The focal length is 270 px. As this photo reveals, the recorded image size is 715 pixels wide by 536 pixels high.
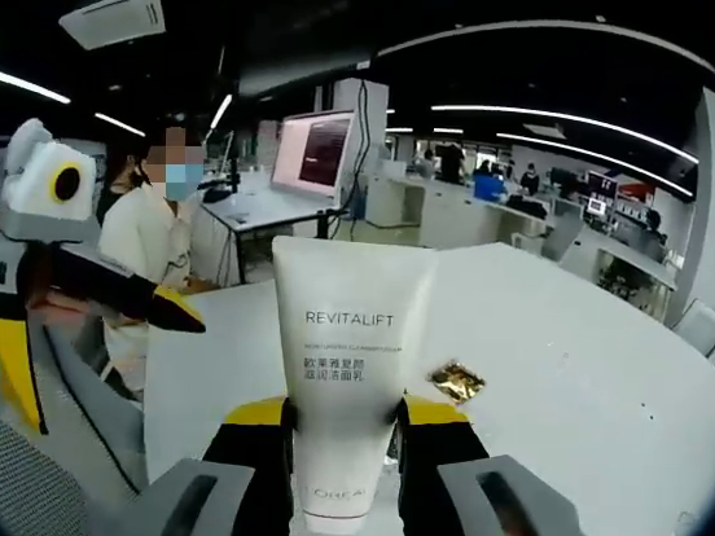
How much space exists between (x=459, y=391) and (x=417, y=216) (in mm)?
3763

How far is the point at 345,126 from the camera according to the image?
59.4 centimetres

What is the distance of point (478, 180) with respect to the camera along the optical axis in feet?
8.265

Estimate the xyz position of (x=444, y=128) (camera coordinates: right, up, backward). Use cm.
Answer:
(180.9, 287.2, -493.3)

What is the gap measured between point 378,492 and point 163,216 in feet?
2.504

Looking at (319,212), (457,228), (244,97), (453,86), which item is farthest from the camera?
(453,86)

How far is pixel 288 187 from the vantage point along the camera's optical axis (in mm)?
769

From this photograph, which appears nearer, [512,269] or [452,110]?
[512,269]

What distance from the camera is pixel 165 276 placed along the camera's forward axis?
1.937ft

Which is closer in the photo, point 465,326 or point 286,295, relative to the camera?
point 286,295

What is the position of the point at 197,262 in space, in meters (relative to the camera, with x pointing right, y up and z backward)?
(-1.102, 0.050, -1.669)

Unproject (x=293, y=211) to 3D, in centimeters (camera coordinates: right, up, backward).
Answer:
(-14.4, 12.8, -60.0)

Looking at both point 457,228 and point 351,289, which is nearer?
point 351,289

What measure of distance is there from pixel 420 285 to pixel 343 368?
42mm

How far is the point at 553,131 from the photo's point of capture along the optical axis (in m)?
4.216

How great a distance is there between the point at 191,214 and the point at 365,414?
2.964 feet

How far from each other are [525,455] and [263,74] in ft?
3.317

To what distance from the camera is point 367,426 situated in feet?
0.332

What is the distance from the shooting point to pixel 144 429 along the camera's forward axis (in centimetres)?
19.8

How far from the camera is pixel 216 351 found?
0.342 meters

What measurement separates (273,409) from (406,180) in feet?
11.768

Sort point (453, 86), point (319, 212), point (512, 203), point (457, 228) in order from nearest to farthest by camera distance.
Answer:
point (319, 212) → point (512, 203) → point (457, 228) → point (453, 86)

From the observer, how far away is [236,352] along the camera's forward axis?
34.8 centimetres
